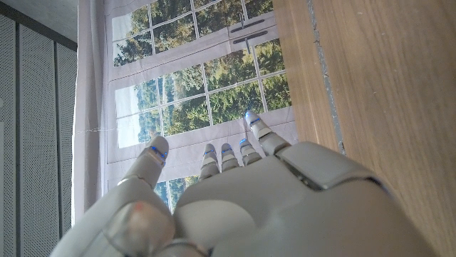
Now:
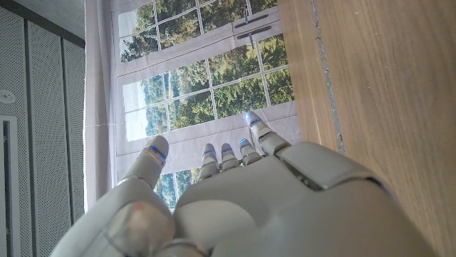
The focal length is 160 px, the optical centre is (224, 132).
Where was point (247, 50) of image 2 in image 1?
[243, 55]
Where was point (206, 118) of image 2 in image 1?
[201, 124]
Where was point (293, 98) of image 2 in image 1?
[291, 104]
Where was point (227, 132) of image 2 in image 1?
[223, 138]
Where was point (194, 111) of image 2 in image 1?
[188, 116]
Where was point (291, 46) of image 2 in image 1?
[288, 50]
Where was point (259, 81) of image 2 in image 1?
[256, 86]
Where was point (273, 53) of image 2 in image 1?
[269, 58]
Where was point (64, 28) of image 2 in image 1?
[58, 31]
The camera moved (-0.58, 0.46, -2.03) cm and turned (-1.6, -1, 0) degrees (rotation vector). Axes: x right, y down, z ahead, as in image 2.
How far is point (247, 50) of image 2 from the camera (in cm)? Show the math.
Match in image 1: (243, 55)
Lens distortion: small, but non-square pixels can throw off triangulation
Estimated depth ≈ 59.5 cm
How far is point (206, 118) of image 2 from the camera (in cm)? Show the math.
Match in image 1: (201, 124)
Lens distortion: small
With the camera's turn undone = (201, 124) rotated by (1.6, 1, 0) degrees = (204, 120)
Disparity in x = 204 - 206 = -2 px, too small to triangulate
Estimated depth ≈ 60.7 cm
